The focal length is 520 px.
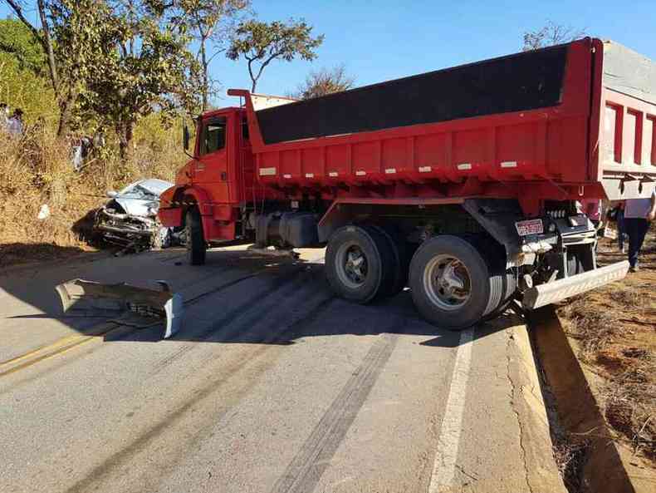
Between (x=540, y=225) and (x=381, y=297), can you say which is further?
(x=381, y=297)

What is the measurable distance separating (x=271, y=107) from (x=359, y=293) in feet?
11.0

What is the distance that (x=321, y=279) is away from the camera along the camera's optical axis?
342 inches

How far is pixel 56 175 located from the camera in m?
13.0

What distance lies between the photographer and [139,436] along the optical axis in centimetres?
347

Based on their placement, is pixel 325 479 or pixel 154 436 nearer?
pixel 325 479

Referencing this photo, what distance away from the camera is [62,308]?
6.77 meters

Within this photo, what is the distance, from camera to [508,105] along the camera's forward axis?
5.19 meters

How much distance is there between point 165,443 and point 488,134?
4202mm

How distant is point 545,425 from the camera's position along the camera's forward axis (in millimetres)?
3742

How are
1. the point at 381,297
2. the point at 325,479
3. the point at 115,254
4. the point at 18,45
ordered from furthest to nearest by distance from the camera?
the point at 18,45 > the point at 115,254 > the point at 381,297 > the point at 325,479

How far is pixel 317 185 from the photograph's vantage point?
8.00 meters

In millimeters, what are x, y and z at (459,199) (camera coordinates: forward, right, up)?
(5730, 1457, 515)

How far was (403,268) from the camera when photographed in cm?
680

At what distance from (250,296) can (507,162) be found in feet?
13.1

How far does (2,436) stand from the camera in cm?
349

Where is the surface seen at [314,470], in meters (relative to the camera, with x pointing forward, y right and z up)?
(3.05, -0.08, -1.32)

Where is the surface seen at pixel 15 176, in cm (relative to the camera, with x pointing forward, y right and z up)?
(1210, -731, 163)

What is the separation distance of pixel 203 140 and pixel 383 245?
4.99 meters

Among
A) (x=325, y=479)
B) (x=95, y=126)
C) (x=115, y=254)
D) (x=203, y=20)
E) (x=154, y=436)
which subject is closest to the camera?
(x=325, y=479)

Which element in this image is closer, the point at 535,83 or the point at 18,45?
the point at 535,83

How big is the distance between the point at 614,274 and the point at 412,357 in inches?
116

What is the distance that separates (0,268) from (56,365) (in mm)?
6620
